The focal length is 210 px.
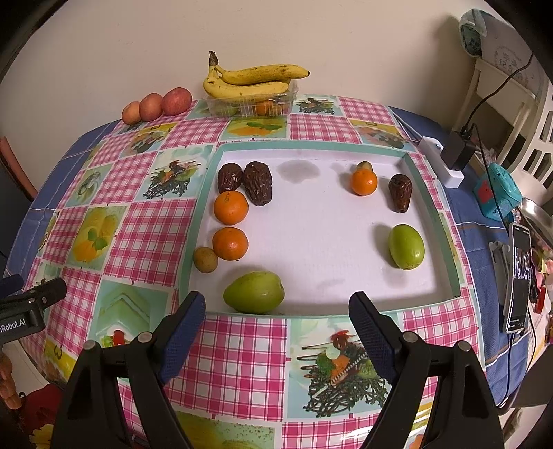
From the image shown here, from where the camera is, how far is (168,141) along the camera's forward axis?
1.148 ft

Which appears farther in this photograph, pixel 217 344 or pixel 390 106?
pixel 390 106

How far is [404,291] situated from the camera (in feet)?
0.639

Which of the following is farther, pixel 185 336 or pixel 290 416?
pixel 290 416

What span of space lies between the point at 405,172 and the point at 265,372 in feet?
1.082

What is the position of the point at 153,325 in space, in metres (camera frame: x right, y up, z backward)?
(-0.129, -0.094, -0.185)

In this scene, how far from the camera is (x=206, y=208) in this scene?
24.6 centimetres

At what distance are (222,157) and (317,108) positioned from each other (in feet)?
0.877

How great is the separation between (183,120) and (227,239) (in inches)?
14.96

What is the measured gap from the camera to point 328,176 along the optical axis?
0.277m

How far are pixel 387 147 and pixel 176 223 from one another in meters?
0.357

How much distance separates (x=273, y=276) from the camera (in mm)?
180

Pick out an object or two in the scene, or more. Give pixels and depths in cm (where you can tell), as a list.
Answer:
- green fruit (254, 292): 16.8 cm
- white tray (311, 152): 29.1 cm
- stand (499, 270)
- charger (456, 152)
- small brown longan (205, 259): 20.0 cm
- clear plastic box (249, 102)

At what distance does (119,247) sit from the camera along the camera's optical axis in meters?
0.236

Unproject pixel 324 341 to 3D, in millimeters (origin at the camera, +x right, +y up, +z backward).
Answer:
(46, -97, -177)

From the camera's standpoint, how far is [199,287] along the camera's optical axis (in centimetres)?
20.6

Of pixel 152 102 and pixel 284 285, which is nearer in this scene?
pixel 284 285

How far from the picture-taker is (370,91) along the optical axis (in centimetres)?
41.5
